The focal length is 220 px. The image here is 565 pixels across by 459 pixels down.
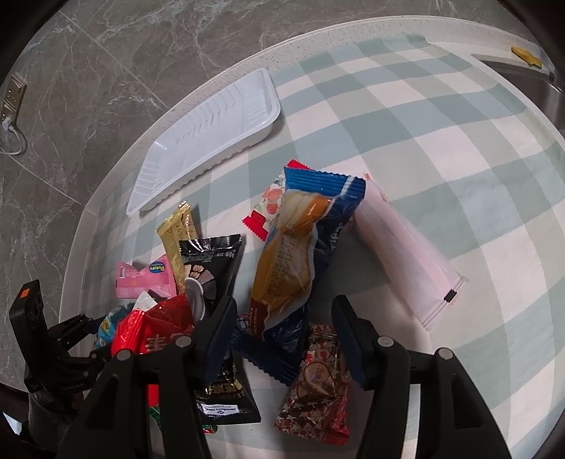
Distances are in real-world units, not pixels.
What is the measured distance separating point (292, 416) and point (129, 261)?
316mm

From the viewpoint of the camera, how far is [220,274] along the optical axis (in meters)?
0.15

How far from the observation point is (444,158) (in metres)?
0.13

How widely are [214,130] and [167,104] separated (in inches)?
5.93

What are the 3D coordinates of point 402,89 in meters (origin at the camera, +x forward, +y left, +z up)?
(0.175, -0.138, 0.180)

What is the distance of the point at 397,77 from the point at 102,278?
0.60 m

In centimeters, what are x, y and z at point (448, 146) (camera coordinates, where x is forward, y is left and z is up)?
(13.1, -14.2, 8.4)

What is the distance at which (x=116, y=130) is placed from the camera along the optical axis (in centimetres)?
32.2

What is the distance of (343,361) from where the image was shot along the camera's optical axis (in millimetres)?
106

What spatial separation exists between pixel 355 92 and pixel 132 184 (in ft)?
1.56

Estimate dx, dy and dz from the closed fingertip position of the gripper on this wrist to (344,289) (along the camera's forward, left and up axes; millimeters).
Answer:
(5, -39, 7)

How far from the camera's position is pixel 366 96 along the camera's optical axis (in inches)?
7.56

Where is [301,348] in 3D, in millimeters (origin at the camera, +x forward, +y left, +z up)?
(115, -11, -61)

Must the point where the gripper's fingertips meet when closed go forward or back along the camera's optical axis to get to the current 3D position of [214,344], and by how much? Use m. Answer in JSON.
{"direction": "back", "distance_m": 0.052}

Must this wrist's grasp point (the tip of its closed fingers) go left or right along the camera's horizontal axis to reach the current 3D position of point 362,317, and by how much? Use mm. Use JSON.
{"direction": "right", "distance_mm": 48}

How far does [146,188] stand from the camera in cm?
31.9

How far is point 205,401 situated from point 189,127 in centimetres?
42.4

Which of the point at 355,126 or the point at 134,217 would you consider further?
the point at 134,217

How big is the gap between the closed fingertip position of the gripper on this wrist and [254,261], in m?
0.06

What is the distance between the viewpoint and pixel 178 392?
4.8 cm

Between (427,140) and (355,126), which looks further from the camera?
(355,126)

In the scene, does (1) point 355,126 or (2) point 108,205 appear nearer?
(1) point 355,126

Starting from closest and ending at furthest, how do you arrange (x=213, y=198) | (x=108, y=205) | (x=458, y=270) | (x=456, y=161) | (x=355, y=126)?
(x=458, y=270) < (x=456, y=161) < (x=355, y=126) < (x=213, y=198) < (x=108, y=205)

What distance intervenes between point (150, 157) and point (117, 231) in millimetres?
166

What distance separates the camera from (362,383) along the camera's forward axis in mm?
62

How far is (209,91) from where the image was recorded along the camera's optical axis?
0.30m

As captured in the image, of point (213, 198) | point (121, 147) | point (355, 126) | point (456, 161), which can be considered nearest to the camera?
point (456, 161)
